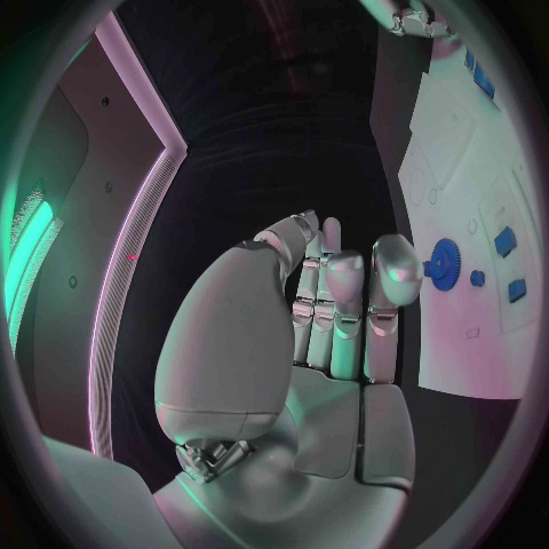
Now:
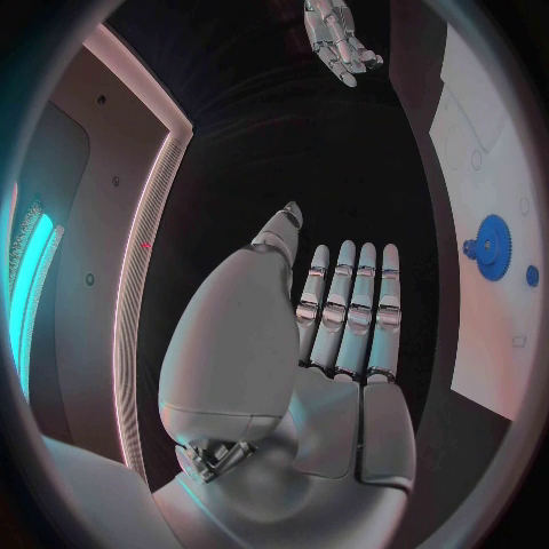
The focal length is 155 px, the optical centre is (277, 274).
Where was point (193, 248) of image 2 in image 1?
[179, 266]
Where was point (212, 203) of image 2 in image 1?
[200, 224]
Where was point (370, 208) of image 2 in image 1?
[347, 240]
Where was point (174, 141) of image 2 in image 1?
[168, 158]
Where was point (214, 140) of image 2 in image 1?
[207, 164]
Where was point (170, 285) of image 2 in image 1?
[154, 300]
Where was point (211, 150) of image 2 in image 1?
[203, 173]
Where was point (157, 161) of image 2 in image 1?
[150, 175]
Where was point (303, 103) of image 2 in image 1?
[292, 140]
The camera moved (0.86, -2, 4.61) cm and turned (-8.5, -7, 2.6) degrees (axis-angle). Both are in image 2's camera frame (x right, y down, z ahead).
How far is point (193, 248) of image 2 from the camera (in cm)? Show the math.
Match in image 1: (179, 266)
Lens distortion: too large to triangulate
Estimated depth: about 93.5 cm
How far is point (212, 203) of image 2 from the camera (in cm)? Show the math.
Match in image 1: (200, 224)
Lens distortion: too large to triangulate
Estimated depth: about 94.1 cm
